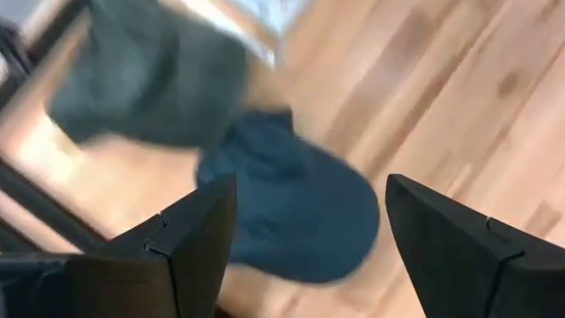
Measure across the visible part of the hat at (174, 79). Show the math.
Physical span ≈ 20.1 cm
Edges: (82, 48), (240, 101)
Span in the image = √((240 - 82)² + (101 - 48)²) = 167 px
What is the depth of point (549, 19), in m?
0.425
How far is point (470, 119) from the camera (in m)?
0.417
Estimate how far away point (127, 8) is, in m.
0.373
